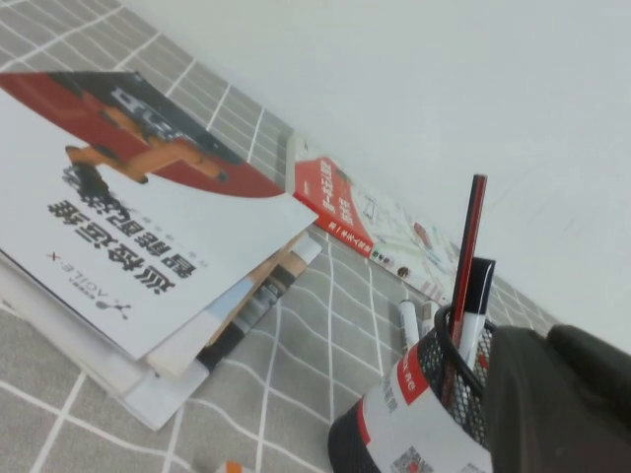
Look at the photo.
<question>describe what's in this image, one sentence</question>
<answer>A tilted view of a grey surface with a grid of pale lines, with a stack of printed booklets on the left, a long red and white printed item at the back, and a black mesh cup of pens partly hidden by a dark gripper on the right.</answer>
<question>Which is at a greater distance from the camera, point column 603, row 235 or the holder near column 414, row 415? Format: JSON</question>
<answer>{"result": "point column 603, row 235"}</answer>
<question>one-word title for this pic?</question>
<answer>Stationery</answer>
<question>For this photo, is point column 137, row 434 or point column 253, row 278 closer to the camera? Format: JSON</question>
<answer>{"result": "point column 137, row 434"}</answer>
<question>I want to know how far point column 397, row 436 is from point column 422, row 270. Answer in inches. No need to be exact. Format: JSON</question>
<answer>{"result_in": 13}</answer>
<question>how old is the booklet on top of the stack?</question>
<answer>can't tell from the photo</answer>
